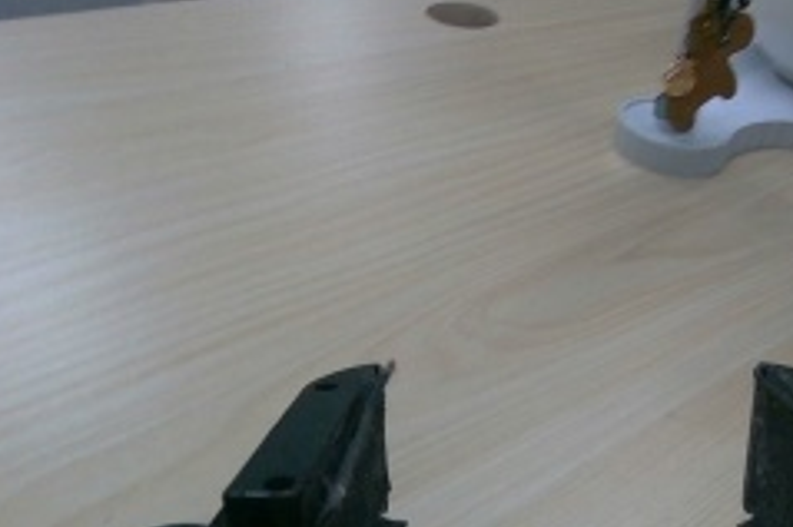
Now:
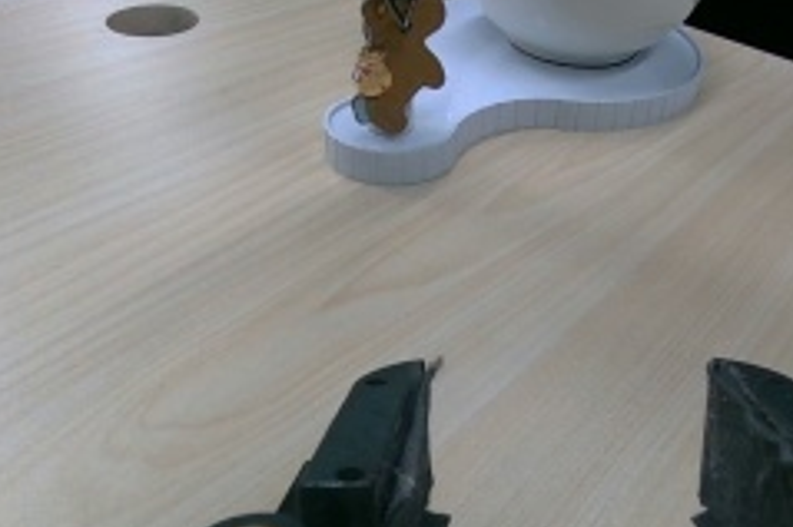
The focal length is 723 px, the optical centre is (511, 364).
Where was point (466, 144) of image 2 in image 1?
[734, 152]
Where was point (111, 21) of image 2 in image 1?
[430, 11]
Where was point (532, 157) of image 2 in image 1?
[791, 172]
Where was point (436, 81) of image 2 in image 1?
[728, 92]
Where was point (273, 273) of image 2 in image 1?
[576, 227]
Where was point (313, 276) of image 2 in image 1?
[609, 235]
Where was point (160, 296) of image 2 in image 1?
[489, 228]
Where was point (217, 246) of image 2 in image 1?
[530, 199]
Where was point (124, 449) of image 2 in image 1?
[473, 332]
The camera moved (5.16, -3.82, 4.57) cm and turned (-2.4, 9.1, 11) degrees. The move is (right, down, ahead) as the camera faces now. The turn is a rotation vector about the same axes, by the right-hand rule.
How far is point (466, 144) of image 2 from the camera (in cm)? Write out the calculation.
In image 1: (734, 152)
Lens distortion: small
With the camera's turn undone = (734, 152) rotated by (2.4, -9.1, -11) degrees = (570, 99)
Parallax in x = 570 - 466 = 104 px
Pixels from centre = 570 - 511 = 59 px
Depth = (focal length * move right - pixels from centre * move ahead) / parallax = (723 * 5.16 - 59 * 4.57) / 104 = (3730.68 - 269.63) / 104 = 3461.05 / 104 = 33.3 cm
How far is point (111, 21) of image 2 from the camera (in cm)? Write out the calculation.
In image 1: (430, 11)
Lens distortion: small
With the camera's turn undone = (430, 11) rotated by (2.4, -9.1, -11) degrees = (234, -7)
Parallax in x = 234 - 111 = 123 px
Pixels from centre = 234 - 511 = -277 px
Depth = (focal length * move right - pixels from centre * move ahead) / parallax = (723 * 5.16 - (-277) * 4.57) / 123 = (3730.68 - (-1265.89)) / 123 = 4996.57 / 123 = 40.6 cm
